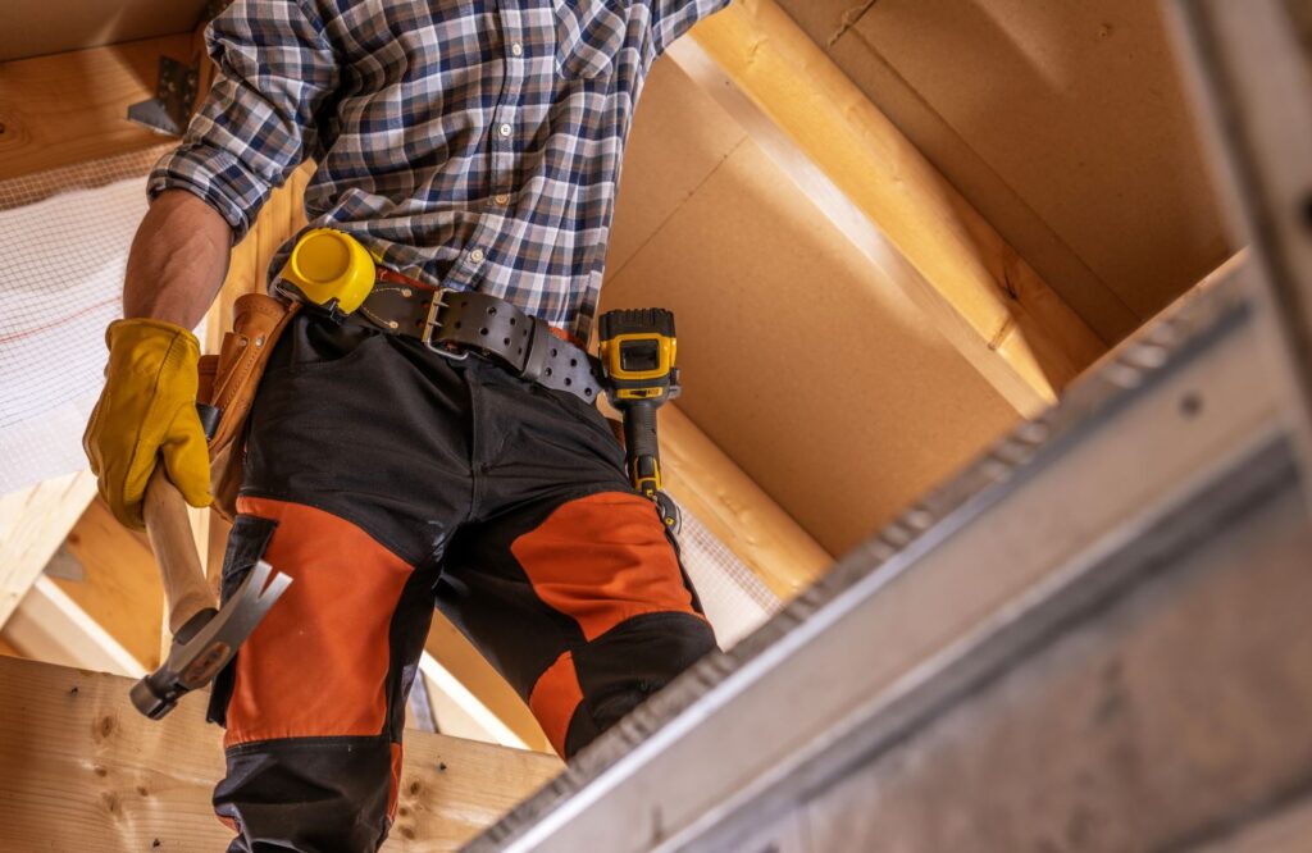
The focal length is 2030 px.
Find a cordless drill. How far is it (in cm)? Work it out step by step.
Pixel: (642, 392)
Edge pixels: (634, 311), (668, 527)
Apparent size = sqrt((668 - 634)^2 + (527 - 311)^2) = 219 px
Actual size: about 19.9 cm
Distance = focal length * actual size / apparent size = 2030 * 19.9 / 219 = 184.5 cm
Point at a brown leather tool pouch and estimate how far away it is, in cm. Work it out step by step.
Pixel: (238, 387)
Edge pixels: (215, 509), (260, 293)
Apparent size = sqrt((260 - 215)^2 + (509 - 293)^2) = 221 px
Actual size: about 18.8 cm
Distance = focal length * actual size / apparent size = 2030 * 18.8 / 221 = 172.7 cm
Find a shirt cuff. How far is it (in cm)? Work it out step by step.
Pixel: (212, 183)
Edge pixels: (160, 159), (262, 206)
Apparent size = sqrt((262 - 160)^2 + (206 - 159)^2) = 112 px
Actual size: about 10.0 cm
Distance = focal length * actual size / apparent size = 2030 * 10.0 / 112 = 181.2 cm
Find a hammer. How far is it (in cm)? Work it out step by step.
Pixel: (195, 603)
Edge pixels: (160, 465), (197, 688)
Apparent size = sqrt((197 - 160)^2 + (688 - 465)^2) = 226 px
Actual size: about 16.5 cm
Distance = focal length * actual size / apparent size = 2030 * 16.5 / 226 = 148.2 cm
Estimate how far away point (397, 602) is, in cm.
168.1
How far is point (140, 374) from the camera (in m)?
1.648
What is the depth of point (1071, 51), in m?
2.179
